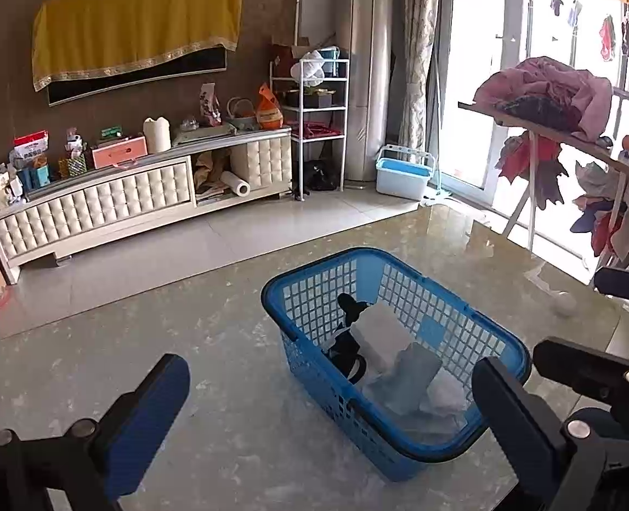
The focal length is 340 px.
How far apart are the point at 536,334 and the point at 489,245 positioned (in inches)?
11.81

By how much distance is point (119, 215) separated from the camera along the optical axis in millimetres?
1463

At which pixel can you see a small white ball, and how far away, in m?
[566,303], 0.500 m

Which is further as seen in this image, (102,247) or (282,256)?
(102,247)

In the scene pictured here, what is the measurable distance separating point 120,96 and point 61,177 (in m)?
0.557

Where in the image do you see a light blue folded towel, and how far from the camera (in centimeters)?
(410,372), 30.7 centimeters

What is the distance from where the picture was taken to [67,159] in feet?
3.912

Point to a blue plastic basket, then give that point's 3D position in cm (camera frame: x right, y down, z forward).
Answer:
[312,266], at (-0.3, 1.3, 40.3)

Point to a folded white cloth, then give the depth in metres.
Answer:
(381, 335), 0.344 metres

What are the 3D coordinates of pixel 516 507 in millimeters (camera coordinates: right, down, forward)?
(215, 272, 234)

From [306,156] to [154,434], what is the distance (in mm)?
2213

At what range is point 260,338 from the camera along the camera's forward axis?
1.583 ft

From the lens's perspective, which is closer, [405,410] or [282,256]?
[405,410]

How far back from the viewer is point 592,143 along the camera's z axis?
0.552 meters

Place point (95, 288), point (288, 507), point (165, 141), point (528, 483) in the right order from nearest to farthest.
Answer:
point (528, 483) → point (288, 507) → point (95, 288) → point (165, 141)

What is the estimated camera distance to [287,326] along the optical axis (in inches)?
12.51

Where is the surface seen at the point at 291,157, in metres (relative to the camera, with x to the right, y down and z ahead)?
(-0.141, -0.592, 1.956)

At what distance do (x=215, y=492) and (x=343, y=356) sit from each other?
0.720 feet

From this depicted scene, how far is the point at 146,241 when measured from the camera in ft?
5.109

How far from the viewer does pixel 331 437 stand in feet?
1.134

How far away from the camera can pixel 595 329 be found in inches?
18.07
